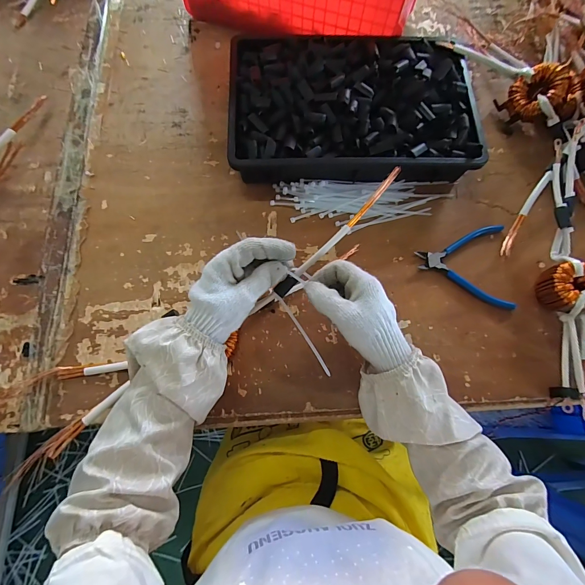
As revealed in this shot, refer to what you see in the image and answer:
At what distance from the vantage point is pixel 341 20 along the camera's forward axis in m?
0.53

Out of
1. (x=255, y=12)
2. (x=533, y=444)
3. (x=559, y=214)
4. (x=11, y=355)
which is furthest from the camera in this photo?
(x=533, y=444)

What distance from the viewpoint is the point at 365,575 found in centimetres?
24.3

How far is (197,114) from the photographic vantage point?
54.5 cm

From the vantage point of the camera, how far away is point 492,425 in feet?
3.60

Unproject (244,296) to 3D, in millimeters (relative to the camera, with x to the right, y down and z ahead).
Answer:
(-50, 4, 337)

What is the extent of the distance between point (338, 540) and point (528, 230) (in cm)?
49.4

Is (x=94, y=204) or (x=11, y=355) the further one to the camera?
(x=94, y=204)

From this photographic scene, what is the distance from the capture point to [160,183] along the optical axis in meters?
0.50

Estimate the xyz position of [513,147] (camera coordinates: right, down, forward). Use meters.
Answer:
(0.375, -0.246, 0.551)

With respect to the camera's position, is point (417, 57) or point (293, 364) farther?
point (417, 57)

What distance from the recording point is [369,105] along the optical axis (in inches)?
18.64

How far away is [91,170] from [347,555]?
0.58 m

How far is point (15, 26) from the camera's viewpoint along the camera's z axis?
1.906 feet

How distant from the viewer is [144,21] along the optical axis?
599mm

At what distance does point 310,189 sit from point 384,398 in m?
0.31

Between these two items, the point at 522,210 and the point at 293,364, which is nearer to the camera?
the point at 293,364

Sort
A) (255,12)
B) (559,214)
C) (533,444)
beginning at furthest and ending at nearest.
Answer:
(533,444) → (255,12) → (559,214)

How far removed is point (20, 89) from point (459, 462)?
0.84 m

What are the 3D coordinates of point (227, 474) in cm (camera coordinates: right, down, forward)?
(-9.6, 26.9, 47.9)

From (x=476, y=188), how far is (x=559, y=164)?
4.15 inches

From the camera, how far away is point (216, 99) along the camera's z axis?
55.6 cm

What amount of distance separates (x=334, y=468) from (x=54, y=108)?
27.74 inches
